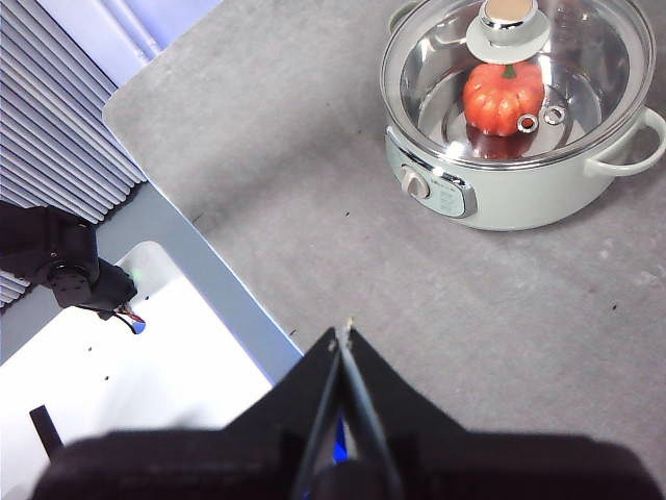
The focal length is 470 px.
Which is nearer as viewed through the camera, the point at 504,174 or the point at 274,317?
the point at 504,174

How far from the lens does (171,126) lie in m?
0.71

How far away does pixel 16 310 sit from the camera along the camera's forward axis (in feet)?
5.14

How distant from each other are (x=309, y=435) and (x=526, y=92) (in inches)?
17.88

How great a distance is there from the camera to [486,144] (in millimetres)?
513

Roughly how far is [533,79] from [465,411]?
1.067 ft

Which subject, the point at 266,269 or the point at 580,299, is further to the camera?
the point at 266,269

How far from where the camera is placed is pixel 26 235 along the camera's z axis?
452 millimetres

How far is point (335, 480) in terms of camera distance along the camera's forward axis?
0.07m

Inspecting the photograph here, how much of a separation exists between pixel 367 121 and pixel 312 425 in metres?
0.58

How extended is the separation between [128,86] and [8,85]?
0.70 meters

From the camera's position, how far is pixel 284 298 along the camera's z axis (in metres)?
0.55

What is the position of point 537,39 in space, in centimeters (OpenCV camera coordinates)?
(16.8, -17.9, 40.3)

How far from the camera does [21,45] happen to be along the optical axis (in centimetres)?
117.7

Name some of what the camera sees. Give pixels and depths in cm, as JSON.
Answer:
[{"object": "orange pumpkin", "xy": [503, 97], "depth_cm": 45.9}, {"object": "pot", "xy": [520, 189], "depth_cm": 42.0}]

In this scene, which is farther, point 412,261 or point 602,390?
point 412,261

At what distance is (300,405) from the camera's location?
86 mm

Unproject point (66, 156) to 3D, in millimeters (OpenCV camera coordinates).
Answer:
(-839, -279, 1438)
